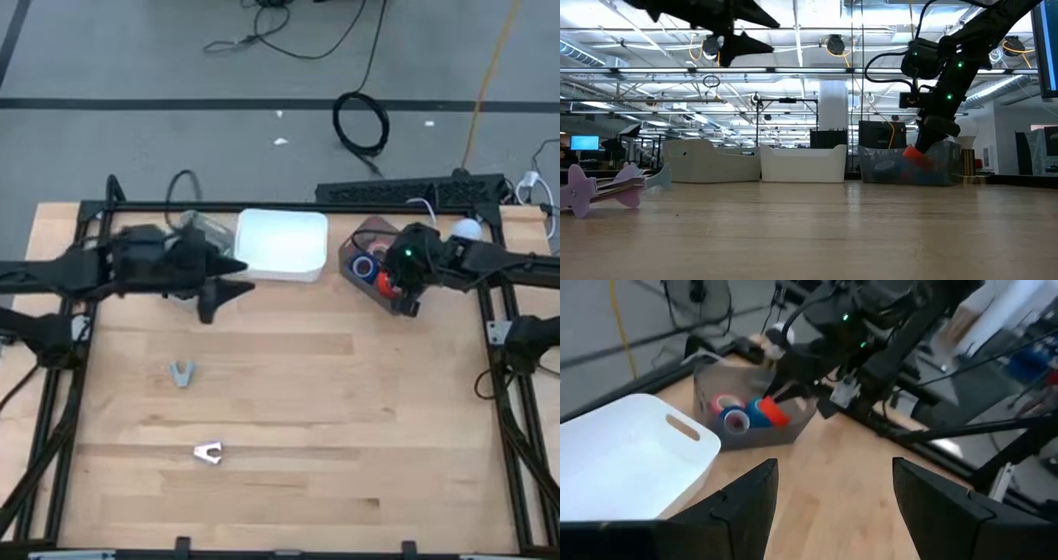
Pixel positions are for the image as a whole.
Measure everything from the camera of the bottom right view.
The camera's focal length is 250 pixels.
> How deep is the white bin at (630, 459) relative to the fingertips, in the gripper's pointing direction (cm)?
Approximately 20.5 centimetres.
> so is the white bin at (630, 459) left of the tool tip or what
Yep.
